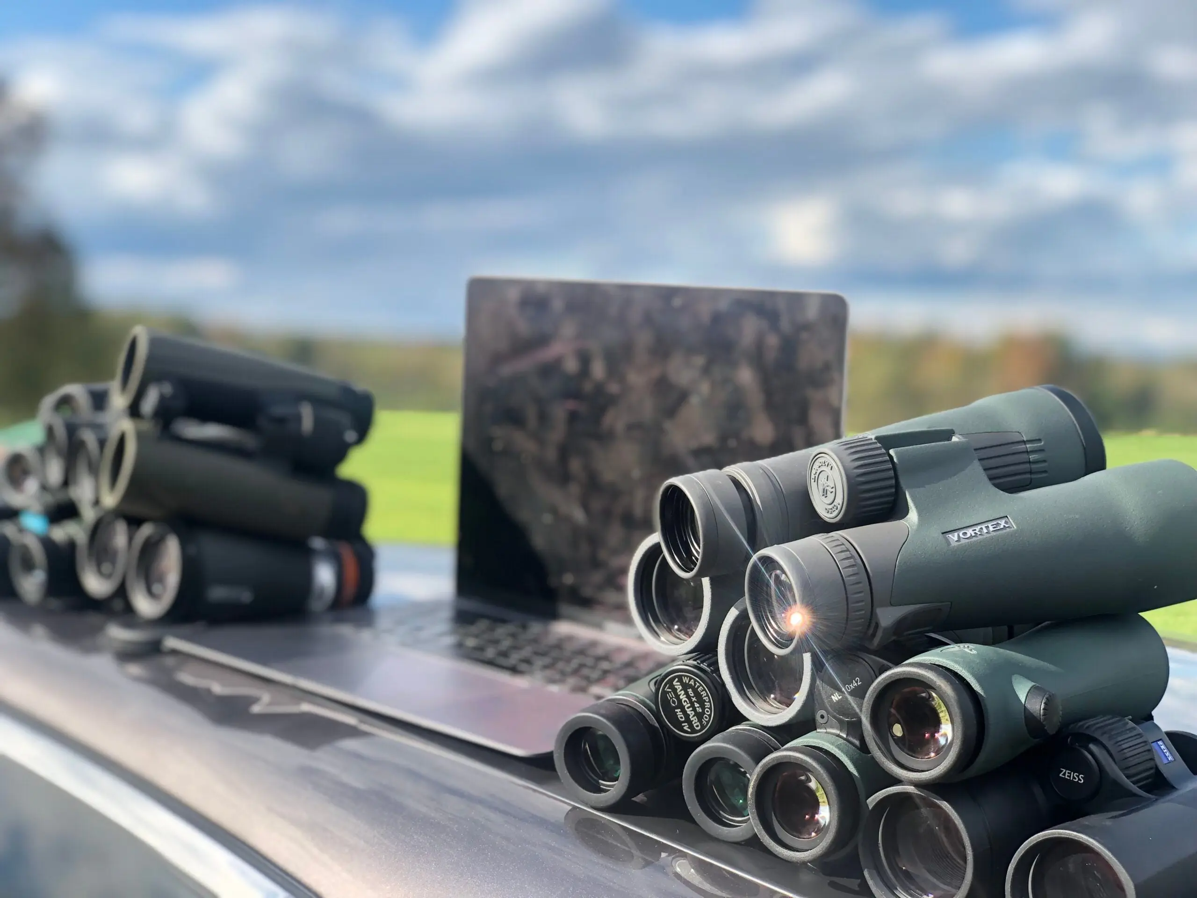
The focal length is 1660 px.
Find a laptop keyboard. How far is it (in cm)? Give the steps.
Location: (524, 650)
Edge pixels: (374, 624), (663, 665)
Apparent size = √((663 - 374)² + (665 - 624)²) = 292 px
Actual size ≈ 16.3 cm
Distance = focal length · actual size / apparent size = 1660 · 16.3 / 292 = 92.7 cm
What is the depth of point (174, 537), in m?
0.954
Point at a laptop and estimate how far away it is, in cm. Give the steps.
Location: (561, 498)
Edge pixels: (356, 704), (767, 292)
Apparent size = √((767 - 356)² + (704 - 292)²) = 582 px
Actual size ≈ 34.3 cm
Distance = focal length · actual size / apparent size = 1660 · 34.3 / 582 = 97.8 cm
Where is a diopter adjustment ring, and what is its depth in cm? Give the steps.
Location: (851, 587)
Edge pixels: (838, 534), (862, 640)
Apparent size = √((862 - 838)² + (640 - 534)²) = 109 px
Actual size ≈ 3.9 cm
Distance = focal length · actual size / apparent size = 1660 · 3.9 / 109 = 59.4 cm
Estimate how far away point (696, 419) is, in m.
0.951
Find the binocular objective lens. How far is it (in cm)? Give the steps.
Location: (675, 604)
Edge pixels: (662, 557), (684, 640)
Apparent size = √((684 - 662)² + (640 - 557)²) = 86 px
Actual size ≈ 3.5 cm
Distance = focal length · actual size / apparent size = 1660 · 3.5 / 86 = 67.6 cm
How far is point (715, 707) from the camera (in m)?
0.646
